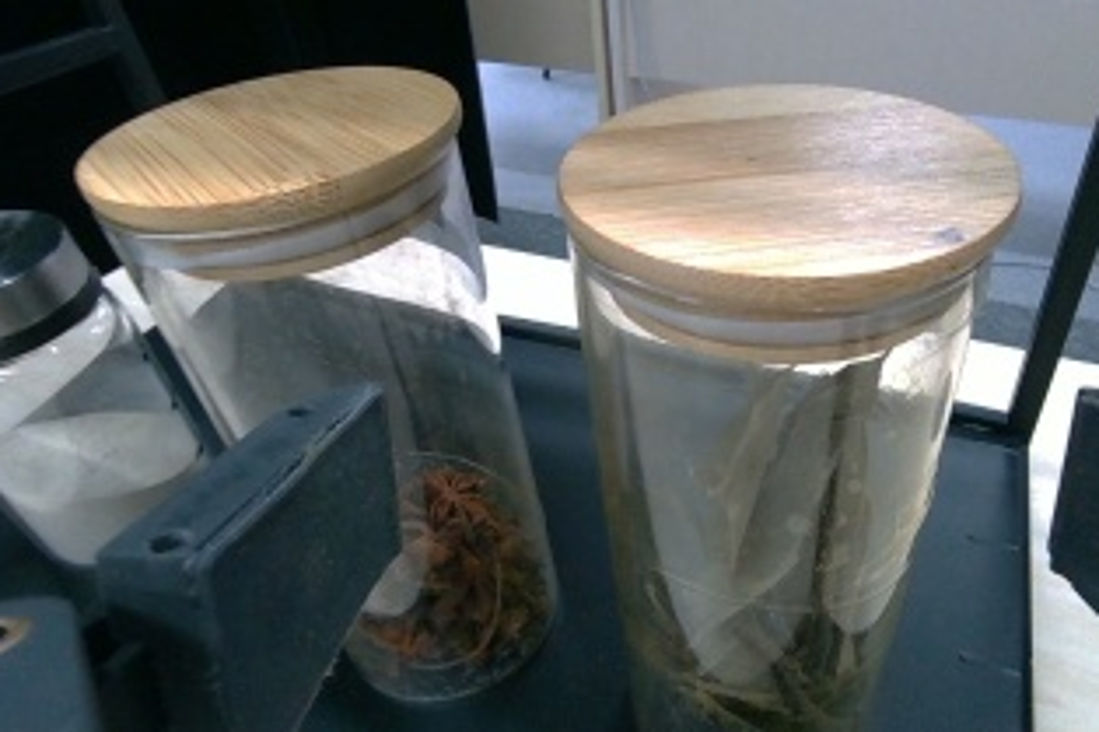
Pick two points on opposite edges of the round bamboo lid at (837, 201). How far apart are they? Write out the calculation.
True size ~ 6.1 cm
Edges: (561, 201), (1016, 201)
Size in pixels = 1016 - 561 = 455 px
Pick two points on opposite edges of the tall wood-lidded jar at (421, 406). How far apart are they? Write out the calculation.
True size ~ 16.4 cm
Edges: (235, 85), (549, 627)
Size in pixels = sqrt((549 - 235)**2 + (627 - 85)**2) = 626 px
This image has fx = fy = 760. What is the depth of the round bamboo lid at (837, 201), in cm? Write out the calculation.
Distance = focal length * true size / size in pixels = 760 * 6.1 / 455 = 10.2 cm
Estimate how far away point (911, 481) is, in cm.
13.0
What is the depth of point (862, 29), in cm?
134.4
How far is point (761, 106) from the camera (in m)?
0.131
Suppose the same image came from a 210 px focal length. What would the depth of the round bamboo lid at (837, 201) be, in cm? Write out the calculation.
Distance = focal length * true size / size in pixels = 210 * 6.1 / 455 = 2.8 cm
